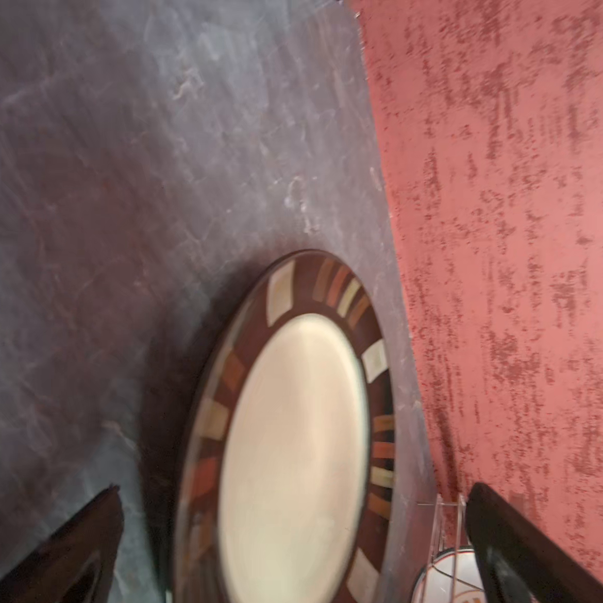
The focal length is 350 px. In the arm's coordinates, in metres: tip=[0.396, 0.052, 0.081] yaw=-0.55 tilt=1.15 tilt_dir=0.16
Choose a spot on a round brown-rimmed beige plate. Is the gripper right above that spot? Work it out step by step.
Round brown-rimmed beige plate: at (310, 462)
Going straight down, the gripper lands at: (195, 481)
Gap right in the image: about 0.100 m
Gap up in the image: about -0.015 m, after correcting for the viewing angle (in raw pixels, the point is above the landing spot)
Image right, in the arm's axes = (cos(yaw), sin(yaw)) = (cos(-0.55), sin(-0.55)) = (0.853, -0.523)
Image up, in the arm's axes = (-sin(yaw), cos(yaw)) = (0.523, 0.853)
Move = gap right * image right + gap up * image up = 0.100 * (0.853, -0.523) + (-0.015) * (0.523, 0.853) = (0.077, -0.065) m
New position = tip + move = (0.396, 0.052) + (0.077, -0.065) = (0.473, -0.013) m
Length of the move = sqrt(0.077^2 + (-0.065)^2) = 0.101 m
Lined up (within 0.02 m)? 0.101 >= 0.02, so no
